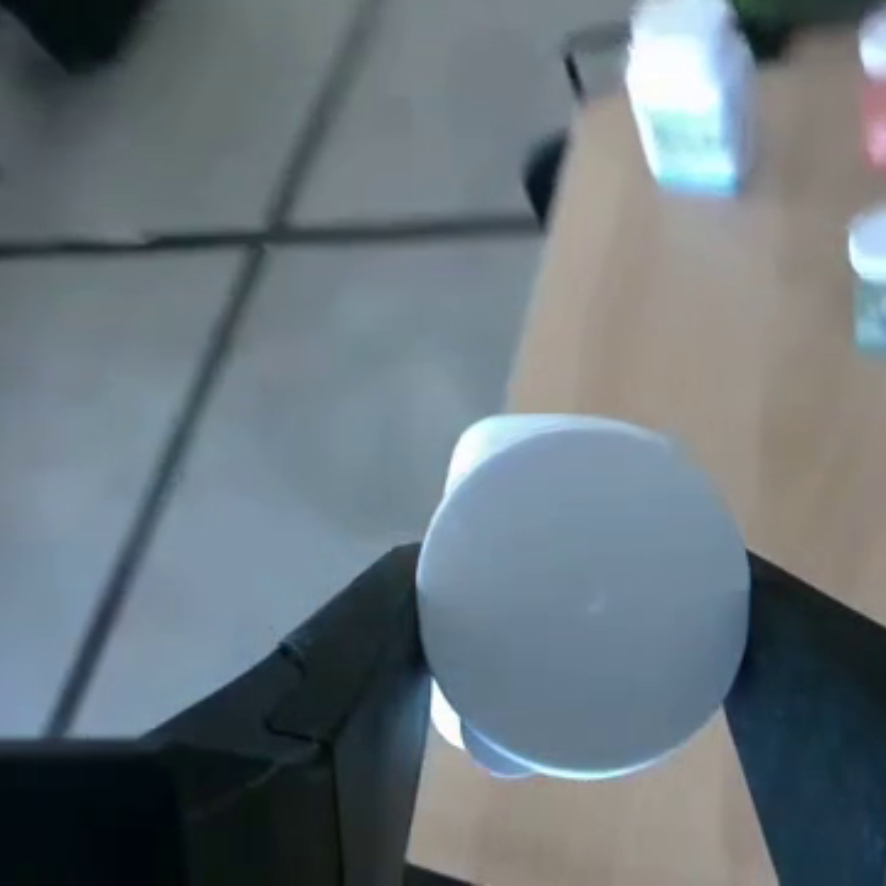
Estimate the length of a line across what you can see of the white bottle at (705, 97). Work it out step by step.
Actual span ~ 5.3 cm
Edge pixels: (631, 97), (751, 97)
Span in pixels = 751 - 631 = 120 px
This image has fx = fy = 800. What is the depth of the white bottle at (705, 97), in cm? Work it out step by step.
Depth = focal length * actual span / span in pixels = 800 * 5.3 / 120 = 35.3 cm
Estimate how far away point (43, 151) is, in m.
2.575
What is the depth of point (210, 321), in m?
1.932
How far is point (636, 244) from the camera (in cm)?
38.2
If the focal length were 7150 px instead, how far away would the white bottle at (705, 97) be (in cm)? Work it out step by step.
Depth = focal length * actual span / span in pixels = 7150 * 5.3 / 120 = 315.8 cm
